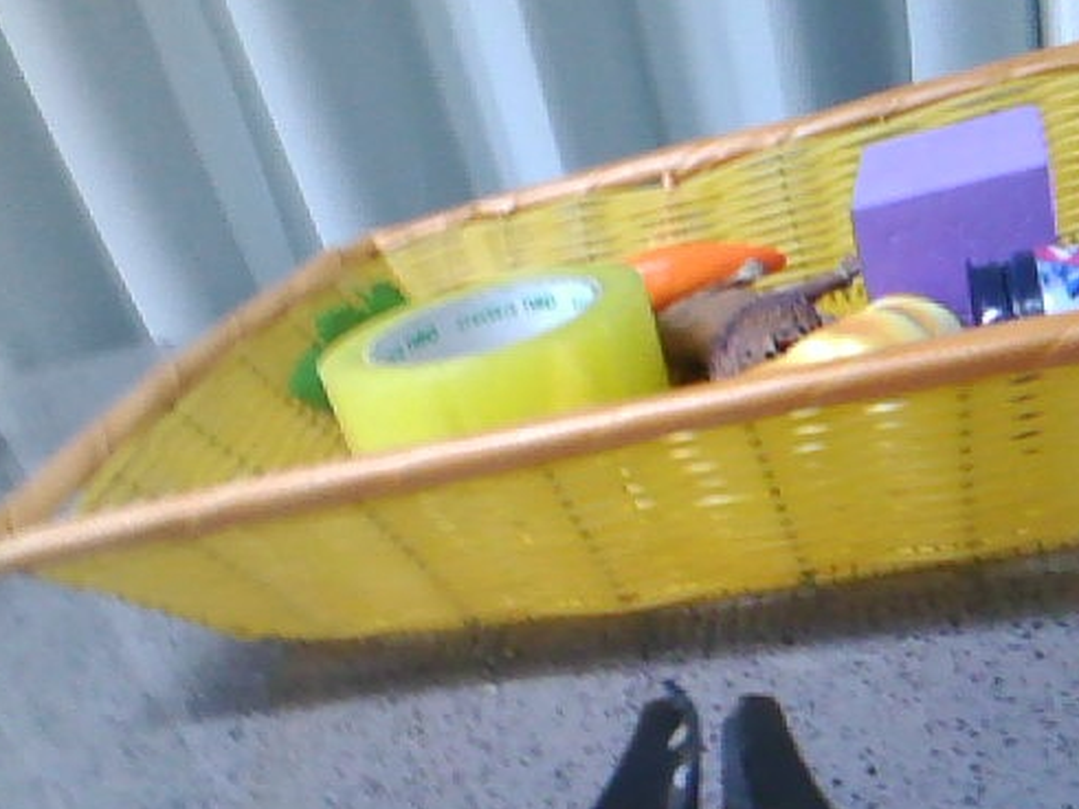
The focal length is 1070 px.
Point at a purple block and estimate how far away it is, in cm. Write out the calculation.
Position in the image: (948, 196)
Endpoints: (858, 242), (1054, 202)
Size in pixels = √((1054 - 858)² + (242 - 202)²) = 200 px
Physical size ≈ 6.0 cm
Distance from the camera = focal length · physical size / size in pixels = 1070 · 6.0 / 200 = 32.1 cm
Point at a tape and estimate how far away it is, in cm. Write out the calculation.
Position in the image: (513, 348)
Endpoints: (325, 390), (652, 318)
Size in pixels = √((652 - 325)² + (390 - 318)²) = 335 px
Physical size ≈ 10.7 cm
Distance from the camera = focal length · physical size / size in pixels = 1070 · 10.7 / 335 = 34.2 cm
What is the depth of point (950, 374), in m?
0.199
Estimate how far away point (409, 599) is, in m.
0.278
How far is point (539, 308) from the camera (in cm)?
39.9
